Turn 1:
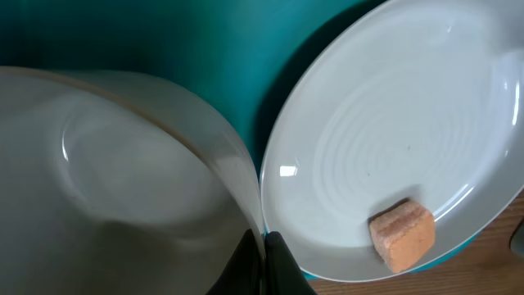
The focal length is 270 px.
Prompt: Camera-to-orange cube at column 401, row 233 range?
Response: That's 17.0 centimetres.

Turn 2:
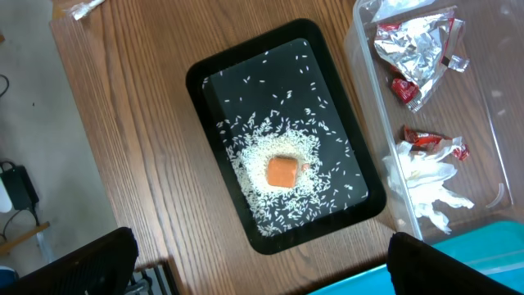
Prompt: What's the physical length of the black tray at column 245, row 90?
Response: Maybe 29.2 centimetres.

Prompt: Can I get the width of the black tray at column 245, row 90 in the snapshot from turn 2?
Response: Probably around 20.2 centimetres.

